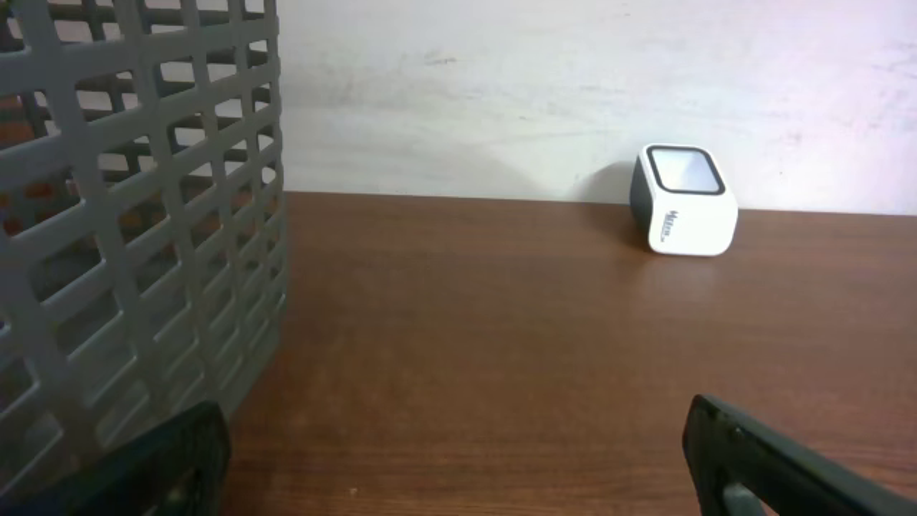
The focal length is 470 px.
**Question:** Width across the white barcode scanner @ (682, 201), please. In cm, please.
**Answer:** 11.2cm wide.

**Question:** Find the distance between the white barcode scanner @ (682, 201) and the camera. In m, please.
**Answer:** I'd say 0.485m.

